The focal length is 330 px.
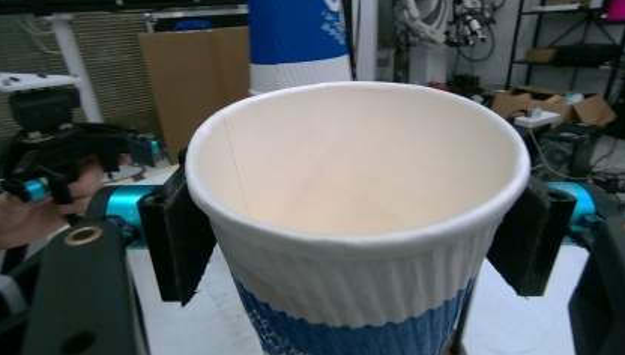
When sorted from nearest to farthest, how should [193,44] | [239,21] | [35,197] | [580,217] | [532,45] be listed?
[580,217] → [35,197] → [193,44] → [239,21] → [532,45]

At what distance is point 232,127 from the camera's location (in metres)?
0.093

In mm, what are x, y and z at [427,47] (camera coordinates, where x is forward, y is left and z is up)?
(2880, -1019, 1154)

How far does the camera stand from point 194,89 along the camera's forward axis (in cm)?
186.8

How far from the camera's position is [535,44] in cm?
291.7

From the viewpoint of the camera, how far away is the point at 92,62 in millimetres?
2200

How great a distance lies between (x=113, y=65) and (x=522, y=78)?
3.453 metres

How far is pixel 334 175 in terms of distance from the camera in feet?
0.387

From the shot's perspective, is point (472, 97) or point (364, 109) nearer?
point (364, 109)

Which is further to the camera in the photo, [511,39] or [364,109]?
[511,39]

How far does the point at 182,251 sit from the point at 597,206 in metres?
0.100

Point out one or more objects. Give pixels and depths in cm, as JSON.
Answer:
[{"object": "cup", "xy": [356, 193], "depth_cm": 12.0}]

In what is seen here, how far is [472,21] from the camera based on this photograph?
8.959ft

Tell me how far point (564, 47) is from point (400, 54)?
4.259ft

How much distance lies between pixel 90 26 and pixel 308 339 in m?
2.724

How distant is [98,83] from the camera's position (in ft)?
7.391

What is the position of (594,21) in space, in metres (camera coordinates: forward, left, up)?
(2.556, -2.226, 1.230)

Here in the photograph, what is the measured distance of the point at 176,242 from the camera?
0.253 feet
